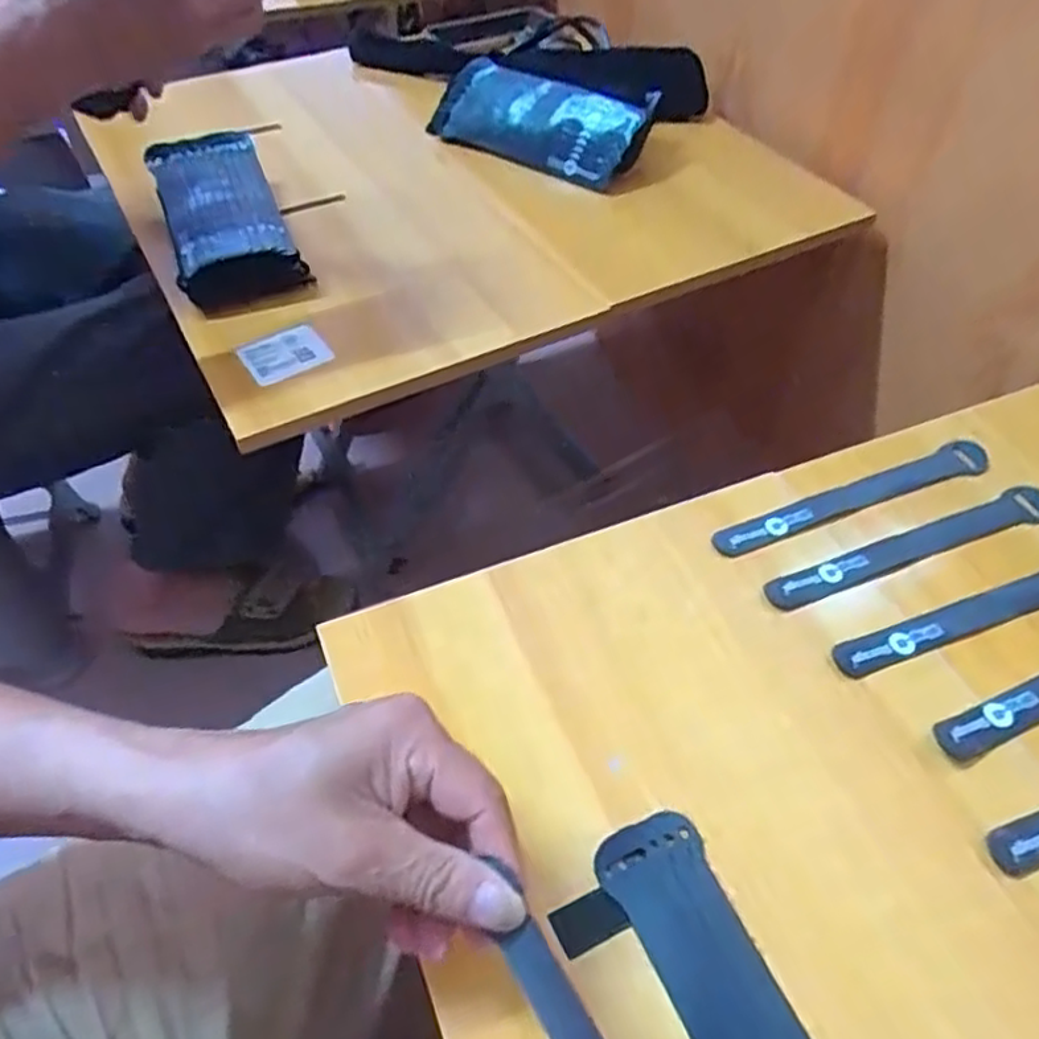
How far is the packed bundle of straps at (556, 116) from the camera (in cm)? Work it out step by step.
Opposite edges: (439, 100), (643, 147)
Physical size ≈ 20.8 cm
Size in the image = √((643 - 439)² + (147 - 100)²) = 209 px
Focal length ≈ 780 px
Distance from the camera = focal length · physical size / size in the image = 780 · 20.8 / 209 = 77.6 cm
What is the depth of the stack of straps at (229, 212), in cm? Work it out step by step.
Opposite edges: (205, 135), (252, 302)
Physical size ≈ 14.7 cm
Size in the image = √((252 - 205)² + (302 - 135)²) = 173 px
Distance from the camera = focal length · physical size / size in the image = 780 · 14.7 / 173 = 66.3 cm
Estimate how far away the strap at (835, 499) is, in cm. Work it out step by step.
Opposite edges: (713, 543), (985, 451)
Physical size ≈ 17.8 cm
Size in the image = √((985 - 713)² + (543 - 451)²) = 287 px
Distance from the camera = focal length · physical size / size in the image = 780 · 17.8 / 287 = 48.4 cm
